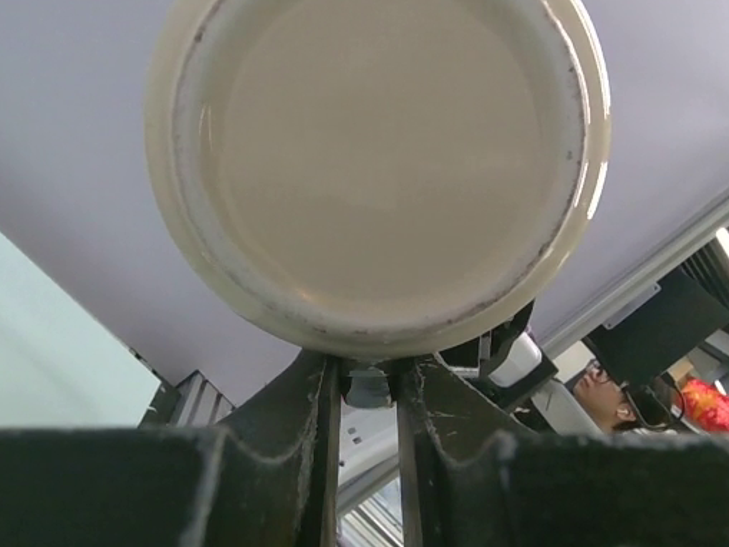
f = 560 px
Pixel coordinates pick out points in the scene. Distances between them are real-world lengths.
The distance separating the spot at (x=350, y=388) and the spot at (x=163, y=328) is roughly 0.705 m.
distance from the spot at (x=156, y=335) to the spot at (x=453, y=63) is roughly 0.754 m
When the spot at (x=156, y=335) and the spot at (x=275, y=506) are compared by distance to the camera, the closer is the spot at (x=275, y=506).
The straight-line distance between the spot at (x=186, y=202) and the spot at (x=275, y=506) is 0.067 m.
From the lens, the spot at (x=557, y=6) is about 0.094 m away.
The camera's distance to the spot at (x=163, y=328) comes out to 0.774 m.
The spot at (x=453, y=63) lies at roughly 0.096 m from the camera.
